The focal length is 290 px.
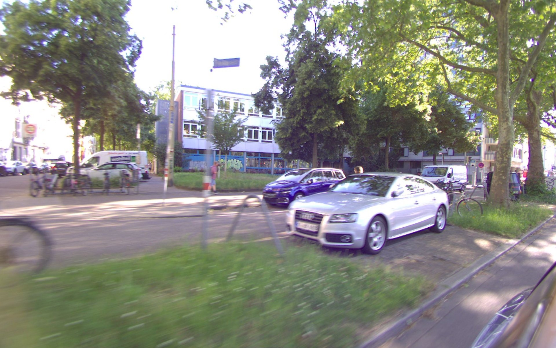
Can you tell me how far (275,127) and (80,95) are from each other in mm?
11977

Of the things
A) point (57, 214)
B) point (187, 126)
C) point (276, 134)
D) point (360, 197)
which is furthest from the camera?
point (187, 126)

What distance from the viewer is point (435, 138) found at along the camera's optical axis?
39809 millimetres

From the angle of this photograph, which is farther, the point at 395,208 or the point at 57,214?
the point at 57,214

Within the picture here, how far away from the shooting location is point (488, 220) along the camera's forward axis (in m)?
7.70

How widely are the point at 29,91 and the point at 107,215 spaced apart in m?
10.1

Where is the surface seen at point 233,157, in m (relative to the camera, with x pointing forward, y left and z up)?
(42.11, 5.91, 1.89)

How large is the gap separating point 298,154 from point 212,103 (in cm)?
2200

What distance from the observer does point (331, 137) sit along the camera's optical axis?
86.3 ft

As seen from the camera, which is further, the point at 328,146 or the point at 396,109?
the point at 396,109

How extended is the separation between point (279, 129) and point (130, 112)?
1004cm

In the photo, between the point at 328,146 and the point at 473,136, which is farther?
the point at 473,136

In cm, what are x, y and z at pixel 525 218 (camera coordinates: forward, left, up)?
(860, -751, -137)

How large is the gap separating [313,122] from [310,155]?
20.1 feet

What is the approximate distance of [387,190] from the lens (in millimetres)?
5492

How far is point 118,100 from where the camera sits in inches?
629

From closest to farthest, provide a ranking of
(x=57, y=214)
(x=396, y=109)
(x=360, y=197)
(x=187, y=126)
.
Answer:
(x=360, y=197)
(x=57, y=214)
(x=396, y=109)
(x=187, y=126)

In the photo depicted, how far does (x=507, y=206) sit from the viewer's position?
1023cm

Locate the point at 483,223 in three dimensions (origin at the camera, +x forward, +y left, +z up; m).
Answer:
(7.52, -5.47, -1.32)

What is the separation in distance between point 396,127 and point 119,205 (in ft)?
88.3

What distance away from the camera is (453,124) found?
3718cm

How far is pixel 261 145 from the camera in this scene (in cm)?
4370

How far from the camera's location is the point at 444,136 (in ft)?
120
